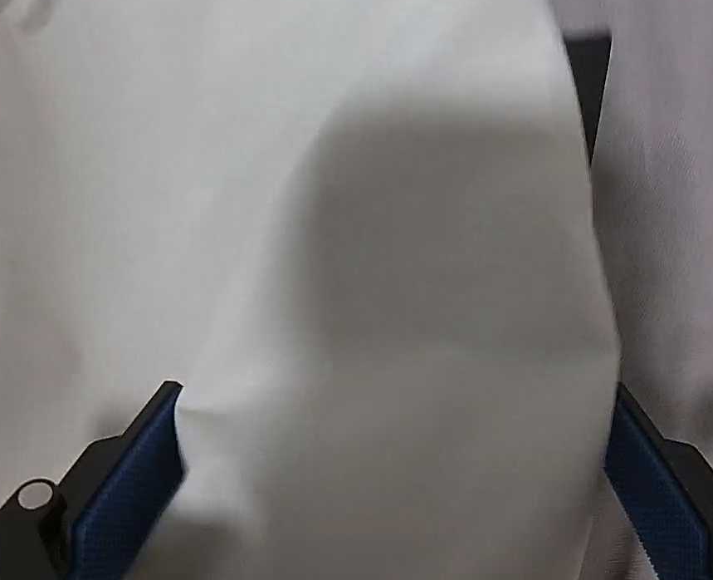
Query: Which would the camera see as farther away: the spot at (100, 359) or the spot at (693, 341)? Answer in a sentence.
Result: For the spot at (100, 359) versus the spot at (693, 341), the deeper object is the spot at (100, 359).
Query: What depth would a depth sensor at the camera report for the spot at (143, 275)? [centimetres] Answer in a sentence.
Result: The spot at (143, 275) lies at roughly 16.2 centimeters from the camera.
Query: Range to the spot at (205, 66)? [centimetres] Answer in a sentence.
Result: The estimated depth of the spot at (205, 66) from the camera is 16.2 centimeters.
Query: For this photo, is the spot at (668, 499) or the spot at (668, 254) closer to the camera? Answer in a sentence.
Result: The nearer to the camera, of the spot at (668, 499) and the spot at (668, 254), is the spot at (668, 499).
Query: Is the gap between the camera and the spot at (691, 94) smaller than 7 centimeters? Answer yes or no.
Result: no
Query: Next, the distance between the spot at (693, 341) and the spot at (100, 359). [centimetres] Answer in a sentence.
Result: The distance from the spot at (693, 341) to the spot at (100, 359) is 19.9 centimeters.
